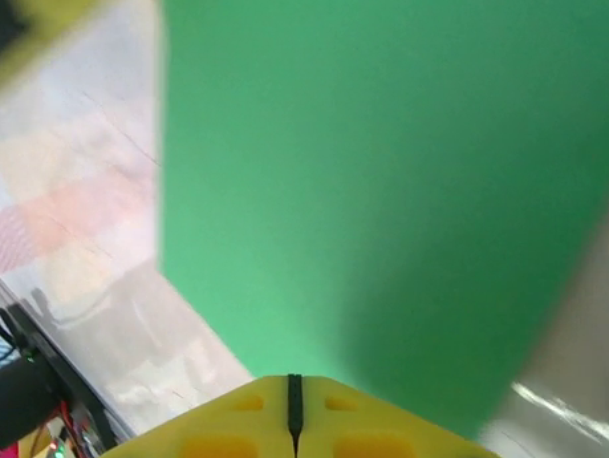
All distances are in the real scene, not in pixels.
Measured point to point, the spot at pixel (561, 376) and the spot at pixel (219, 218) are nine centimetres apart.
Measured point to point, the spot at pixel (532, 133) and the spot at pixel (268, 40) are five centimetres apart.
Measured point to point, the spot at pixel (208, 68) and the spot at pixel (579, 340) are eight centimetres apart.
The picture puts the spot at pixel (74, 92) at a depth of seventeen centimetres.
Given the spot at pixel (208, 68) and the spot at pixel (579, 340), the farther one from the lens is the spot at pixel (208, 68).
The distance from the camera to the spot at pixel (532, 133) is seven centimetres.
